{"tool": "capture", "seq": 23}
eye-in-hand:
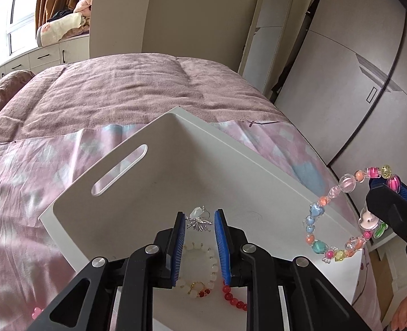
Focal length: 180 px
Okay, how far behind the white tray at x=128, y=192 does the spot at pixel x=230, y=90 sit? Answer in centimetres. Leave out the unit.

29.2

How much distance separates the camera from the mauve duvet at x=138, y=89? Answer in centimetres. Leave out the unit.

39.8

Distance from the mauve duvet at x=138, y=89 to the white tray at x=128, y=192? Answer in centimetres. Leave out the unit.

31.4

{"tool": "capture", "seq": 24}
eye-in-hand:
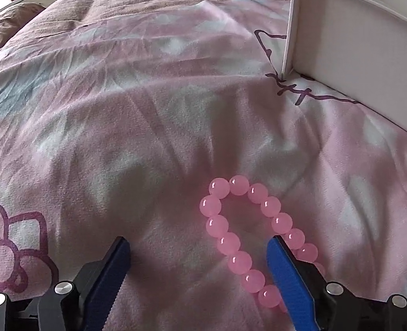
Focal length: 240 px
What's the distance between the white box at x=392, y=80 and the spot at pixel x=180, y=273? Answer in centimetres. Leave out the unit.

20.8

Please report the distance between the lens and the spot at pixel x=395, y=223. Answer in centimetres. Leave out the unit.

12.5

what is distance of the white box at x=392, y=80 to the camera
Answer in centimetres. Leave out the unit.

14.4

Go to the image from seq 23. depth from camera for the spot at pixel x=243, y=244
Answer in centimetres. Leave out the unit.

8.1

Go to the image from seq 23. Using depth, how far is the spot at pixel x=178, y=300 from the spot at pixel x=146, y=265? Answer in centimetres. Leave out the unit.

13.8

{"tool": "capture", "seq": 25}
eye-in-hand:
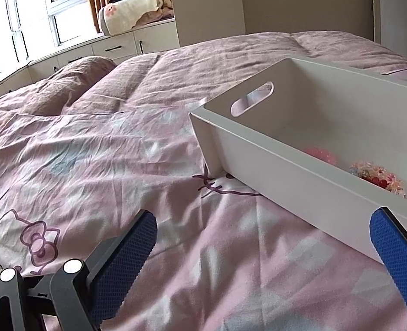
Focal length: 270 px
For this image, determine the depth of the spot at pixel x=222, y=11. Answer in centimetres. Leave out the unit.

126.0

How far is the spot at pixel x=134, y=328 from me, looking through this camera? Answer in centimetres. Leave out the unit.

21.3

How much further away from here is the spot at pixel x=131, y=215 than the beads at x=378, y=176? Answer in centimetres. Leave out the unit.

5.4

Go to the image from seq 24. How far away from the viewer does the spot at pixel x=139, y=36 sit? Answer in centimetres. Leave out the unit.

23.7

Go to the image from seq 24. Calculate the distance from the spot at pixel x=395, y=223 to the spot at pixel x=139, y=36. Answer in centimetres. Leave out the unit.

29.4

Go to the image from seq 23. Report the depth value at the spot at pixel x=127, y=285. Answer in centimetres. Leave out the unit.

5.1

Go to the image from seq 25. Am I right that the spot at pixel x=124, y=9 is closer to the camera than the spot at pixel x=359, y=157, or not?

No.

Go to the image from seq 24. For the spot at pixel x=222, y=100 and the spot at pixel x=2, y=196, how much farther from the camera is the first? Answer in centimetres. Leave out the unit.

5.3

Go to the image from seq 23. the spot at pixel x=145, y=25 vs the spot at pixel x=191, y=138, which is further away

spot at pixel x=145, y=25

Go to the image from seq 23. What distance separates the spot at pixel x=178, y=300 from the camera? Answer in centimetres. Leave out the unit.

15.3

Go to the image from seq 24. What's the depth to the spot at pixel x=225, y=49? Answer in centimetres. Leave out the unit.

20.7

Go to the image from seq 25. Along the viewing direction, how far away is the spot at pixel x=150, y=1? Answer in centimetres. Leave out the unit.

152.1

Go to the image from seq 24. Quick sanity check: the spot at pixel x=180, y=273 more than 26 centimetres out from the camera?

No.

